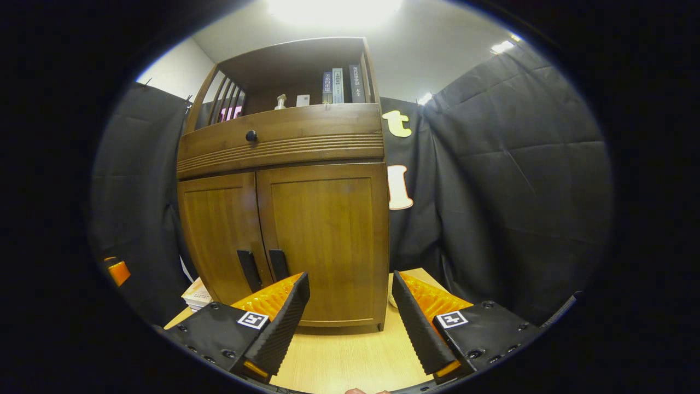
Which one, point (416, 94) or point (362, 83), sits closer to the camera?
point (362, 83)

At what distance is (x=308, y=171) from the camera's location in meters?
0.332

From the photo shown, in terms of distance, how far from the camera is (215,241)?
32.5cm

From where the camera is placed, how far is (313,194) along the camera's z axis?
33.7 centimetres

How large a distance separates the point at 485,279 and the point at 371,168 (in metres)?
1.001

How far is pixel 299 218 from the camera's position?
340 mm

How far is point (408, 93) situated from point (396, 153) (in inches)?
27.81

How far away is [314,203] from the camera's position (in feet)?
1.112

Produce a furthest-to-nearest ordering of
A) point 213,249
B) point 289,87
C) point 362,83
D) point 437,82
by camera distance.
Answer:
point 437,82, point 289,87, point 362,83, point 213,249

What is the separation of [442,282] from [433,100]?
58.83 inches

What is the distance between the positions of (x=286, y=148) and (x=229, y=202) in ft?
0.613

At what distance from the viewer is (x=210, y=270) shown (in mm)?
331

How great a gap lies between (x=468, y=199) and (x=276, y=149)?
3.239 ft

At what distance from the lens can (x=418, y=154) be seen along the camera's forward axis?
1.135 m

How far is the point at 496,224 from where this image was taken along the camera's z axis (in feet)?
2.182

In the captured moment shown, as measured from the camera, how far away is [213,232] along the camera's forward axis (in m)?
0.323

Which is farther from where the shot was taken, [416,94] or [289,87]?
[416,94]

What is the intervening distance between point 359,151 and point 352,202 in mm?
118

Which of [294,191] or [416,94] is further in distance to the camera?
[416,94]

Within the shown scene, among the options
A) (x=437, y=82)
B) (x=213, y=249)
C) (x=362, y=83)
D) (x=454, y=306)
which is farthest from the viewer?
(x=437, y=82)

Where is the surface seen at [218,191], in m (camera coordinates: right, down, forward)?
(-0.304, -0.026, 0.316)

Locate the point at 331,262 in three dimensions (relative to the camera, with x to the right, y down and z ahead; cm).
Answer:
(-4.3, 14.9, 35.7)

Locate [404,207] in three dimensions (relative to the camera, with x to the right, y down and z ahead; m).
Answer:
(0.346, 0.041, 1.097)
